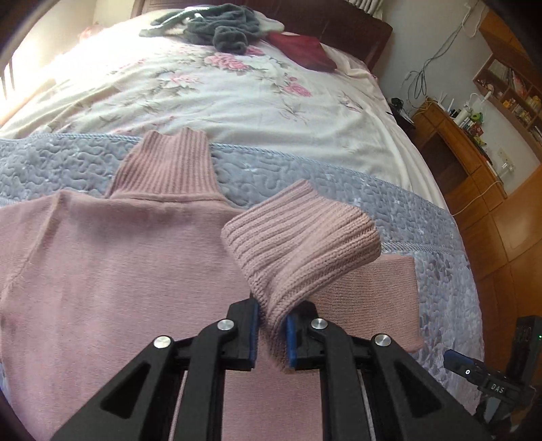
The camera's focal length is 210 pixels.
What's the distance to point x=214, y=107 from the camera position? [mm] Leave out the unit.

368

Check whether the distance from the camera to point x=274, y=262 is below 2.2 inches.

no

